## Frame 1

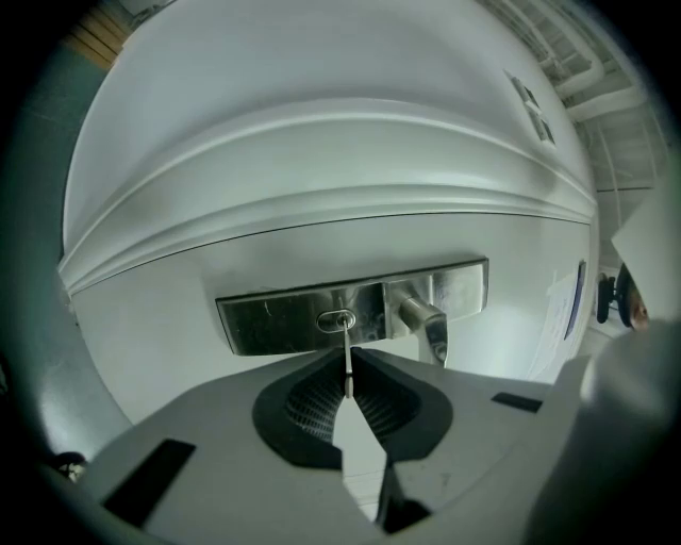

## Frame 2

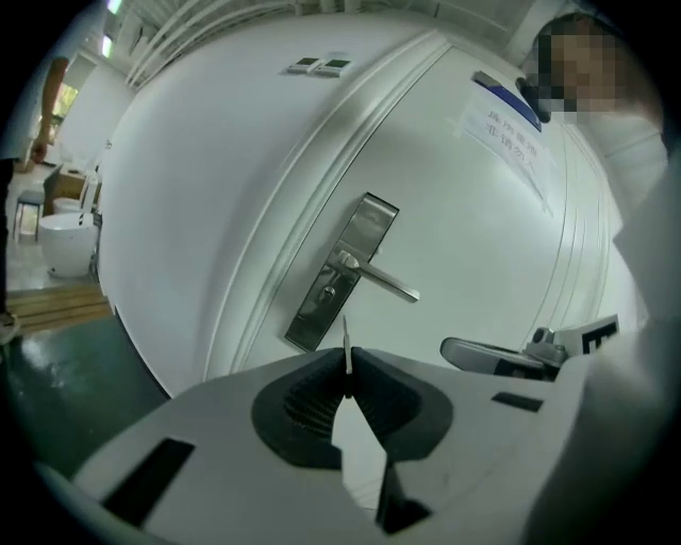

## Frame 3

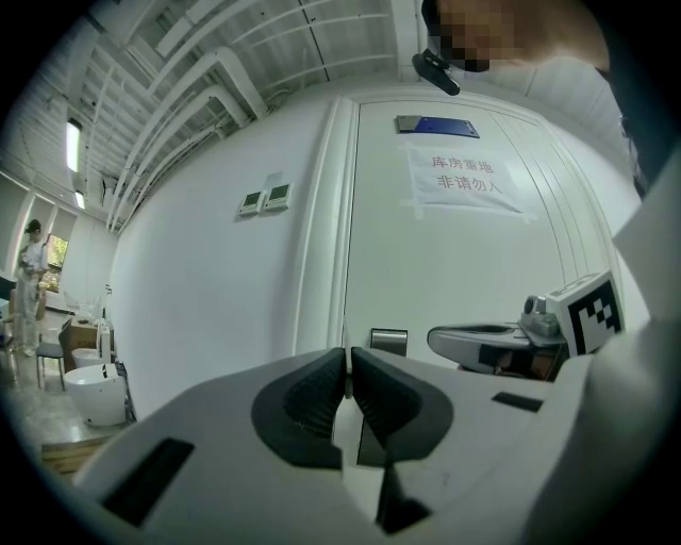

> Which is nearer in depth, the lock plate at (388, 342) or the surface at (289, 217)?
lock plate at (388, 342)
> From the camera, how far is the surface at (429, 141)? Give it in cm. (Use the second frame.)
26.2
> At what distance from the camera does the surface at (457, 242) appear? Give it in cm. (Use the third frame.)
30.0
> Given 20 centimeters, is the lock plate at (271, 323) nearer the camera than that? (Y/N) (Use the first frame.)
Y
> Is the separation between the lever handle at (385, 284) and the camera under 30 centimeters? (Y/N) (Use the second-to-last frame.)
Y
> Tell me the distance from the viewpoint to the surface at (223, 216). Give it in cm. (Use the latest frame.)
50.1
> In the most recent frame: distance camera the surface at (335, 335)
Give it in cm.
31.1
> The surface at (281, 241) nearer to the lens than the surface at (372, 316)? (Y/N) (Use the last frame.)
N
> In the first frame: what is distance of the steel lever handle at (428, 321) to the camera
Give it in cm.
10.9
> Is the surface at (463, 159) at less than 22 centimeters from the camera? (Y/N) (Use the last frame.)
N
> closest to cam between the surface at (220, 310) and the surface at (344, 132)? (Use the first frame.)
surface at (344, 132)
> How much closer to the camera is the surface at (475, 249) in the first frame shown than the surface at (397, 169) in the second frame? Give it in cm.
10.9
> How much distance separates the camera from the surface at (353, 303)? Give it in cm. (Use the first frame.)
14.9
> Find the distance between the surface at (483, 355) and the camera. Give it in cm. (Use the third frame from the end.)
19.9
